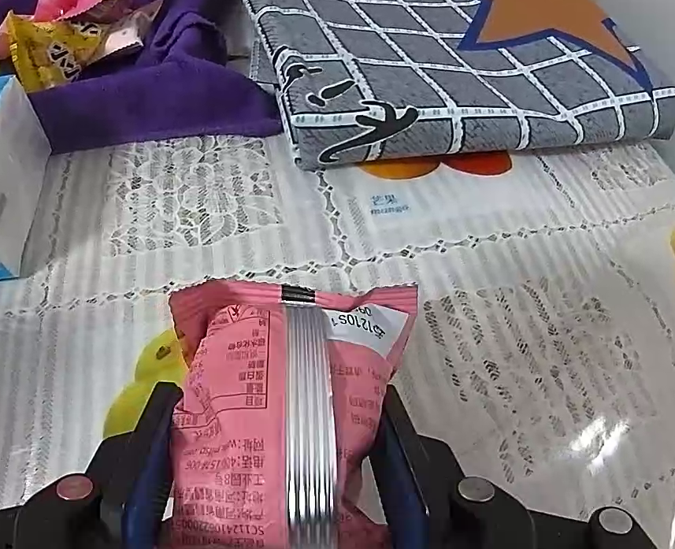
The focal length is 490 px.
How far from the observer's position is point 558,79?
0.808 ft

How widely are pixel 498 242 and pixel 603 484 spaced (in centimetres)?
10.8

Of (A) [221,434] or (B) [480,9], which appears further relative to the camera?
(B) [480,9]

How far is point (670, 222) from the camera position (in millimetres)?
220

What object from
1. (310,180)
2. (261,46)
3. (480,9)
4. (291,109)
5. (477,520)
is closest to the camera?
(477,520)

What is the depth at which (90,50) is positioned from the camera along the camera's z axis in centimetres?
24.8

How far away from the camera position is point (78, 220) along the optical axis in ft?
0.639

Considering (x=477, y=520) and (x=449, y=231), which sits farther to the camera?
(x=449, y=231)

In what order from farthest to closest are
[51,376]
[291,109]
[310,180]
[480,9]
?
[480,9] → [310,180] → [291,109] → [51,376]

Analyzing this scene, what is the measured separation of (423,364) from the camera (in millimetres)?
166

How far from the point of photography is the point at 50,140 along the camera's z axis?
21.4cm

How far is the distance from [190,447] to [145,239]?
0.125 meters

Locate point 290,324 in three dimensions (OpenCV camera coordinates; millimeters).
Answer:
(-10, 11, 104)

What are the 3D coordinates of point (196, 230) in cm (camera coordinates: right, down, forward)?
(-5.8, -1.8, 19.6)

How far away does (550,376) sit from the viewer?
0.165 metres

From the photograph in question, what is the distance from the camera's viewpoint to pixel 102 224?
0.638 ft

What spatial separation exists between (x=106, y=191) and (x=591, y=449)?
0.230m

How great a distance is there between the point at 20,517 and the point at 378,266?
152mm

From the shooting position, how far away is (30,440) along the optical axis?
5.35 inches

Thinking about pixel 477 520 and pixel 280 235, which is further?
pixel 280 235

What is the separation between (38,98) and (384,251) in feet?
0.596

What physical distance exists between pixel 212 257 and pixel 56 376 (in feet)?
0.251

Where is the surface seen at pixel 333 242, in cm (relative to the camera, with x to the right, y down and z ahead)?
(-0.2, -1.3, 19.5)
